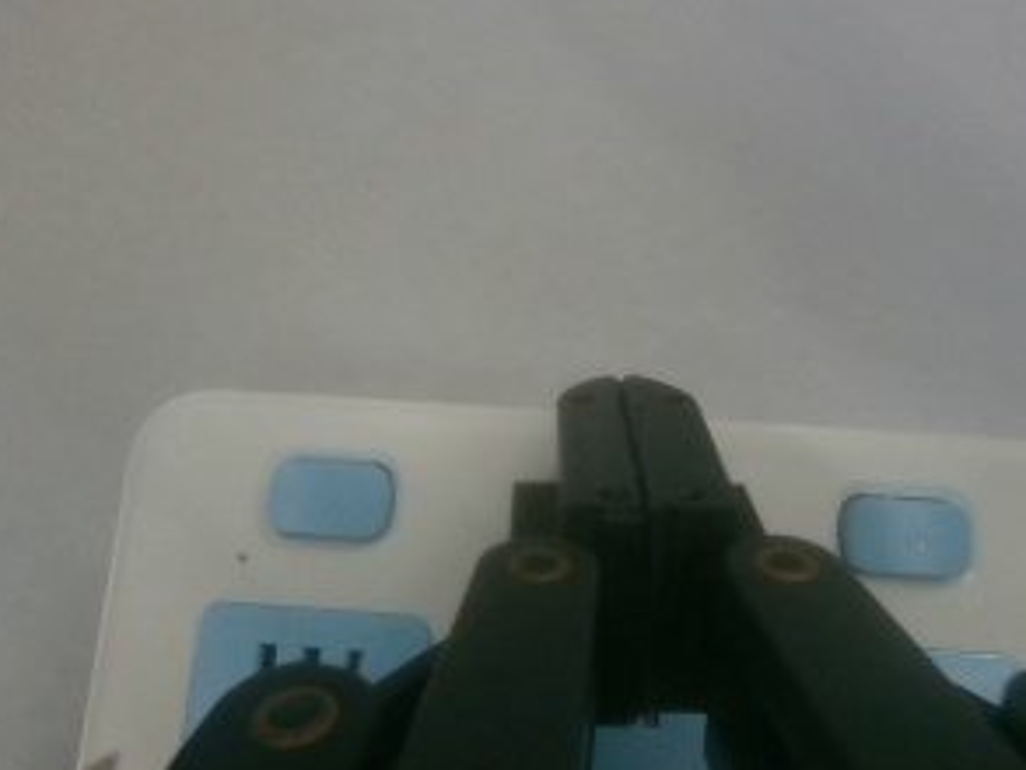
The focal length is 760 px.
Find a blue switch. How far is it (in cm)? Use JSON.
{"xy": [901, 533], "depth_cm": 11.0}
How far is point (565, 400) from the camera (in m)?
0.103
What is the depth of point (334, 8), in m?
0.161
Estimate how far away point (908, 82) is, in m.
0.158
